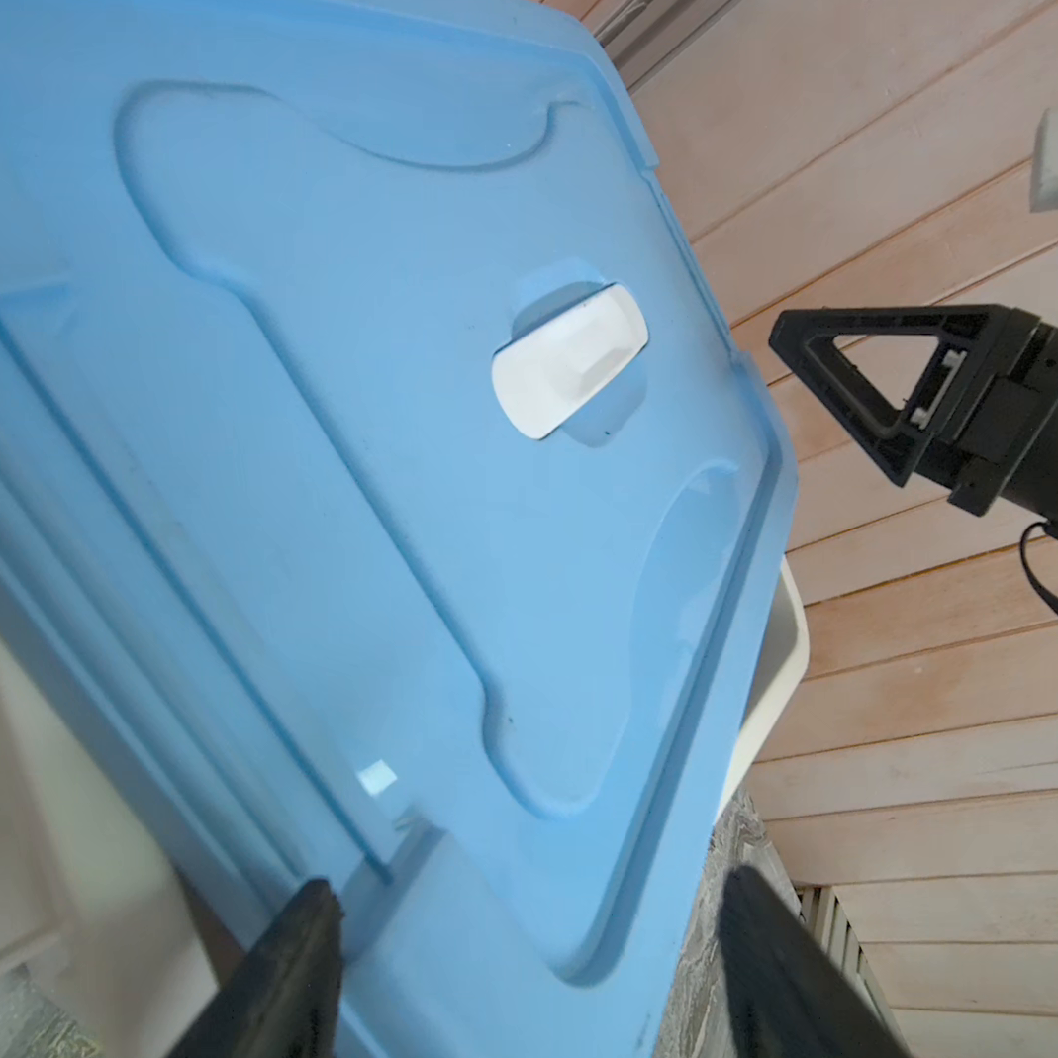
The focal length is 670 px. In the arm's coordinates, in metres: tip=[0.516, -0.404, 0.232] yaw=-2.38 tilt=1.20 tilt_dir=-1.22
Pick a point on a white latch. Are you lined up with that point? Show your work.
White latch: at (565, 358)
Going straight down, the gripper lands at: (406, 922)
Error right in the image ~ 0.036 m
Error up in the image ~ 0.139 m
Image right, in the arm's axes = (cos(yaw), sin(yaw)) = (cos(-2.38), sin(-2.38)) = (-0.724, -0.690)
Image up, in the arm's axes = (-sin(yaw), cos(yaw)) = (0.690, -0.724)
Move = error right * image right + error up * image up = 0.036 * (-0.724, -0.690) + 0.139 * (0.690, -0.724) = (0.070, -0.125) m
Goal = tip + move = (0.516, -0.404) + (0.070, -0.125) = (0.586, -0.529) m
Length of the move = sqrt(0.070**2 + (-0.125)**2) = 0.143 m
Lined up (within 0.02 m)? 0.143 >= 0.02, so no
